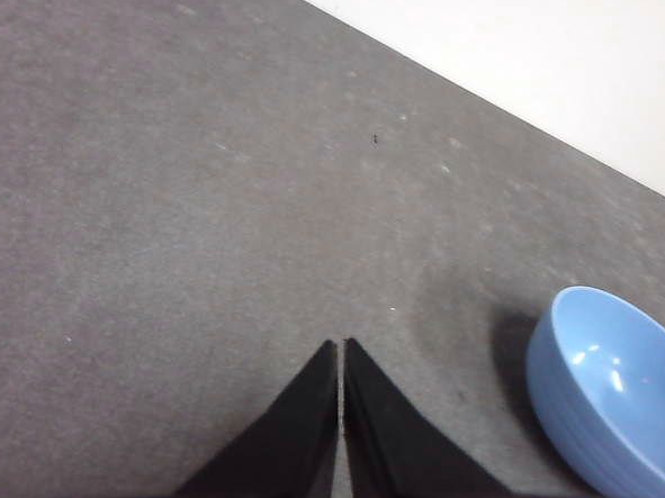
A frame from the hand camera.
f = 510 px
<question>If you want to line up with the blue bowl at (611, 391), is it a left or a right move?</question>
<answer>right</answer>
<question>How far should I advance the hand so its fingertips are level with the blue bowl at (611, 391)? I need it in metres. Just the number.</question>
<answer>0.169</answer>
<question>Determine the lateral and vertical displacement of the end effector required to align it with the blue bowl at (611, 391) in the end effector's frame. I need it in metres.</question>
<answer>0.173 right / 0.142 down</answer>
